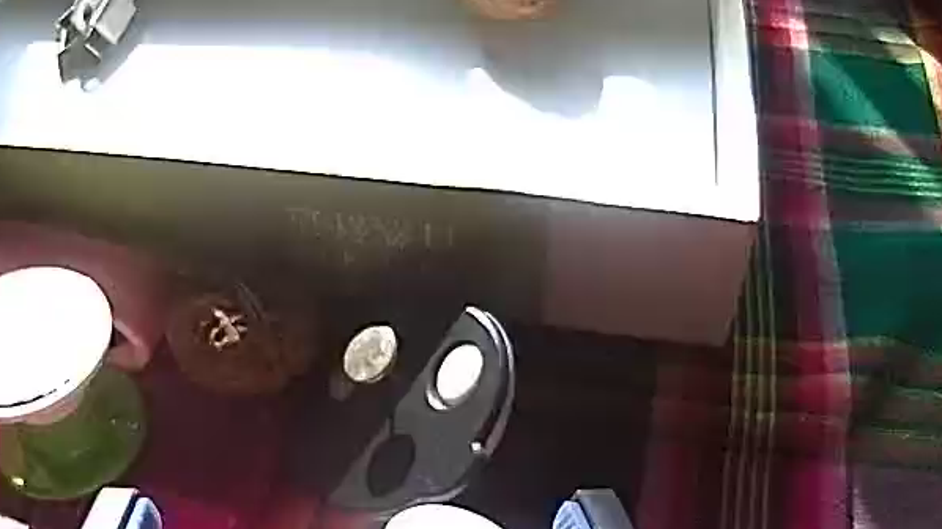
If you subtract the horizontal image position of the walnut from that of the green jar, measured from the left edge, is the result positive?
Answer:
no
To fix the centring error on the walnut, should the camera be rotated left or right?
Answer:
left
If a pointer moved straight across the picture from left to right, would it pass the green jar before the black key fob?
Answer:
yes
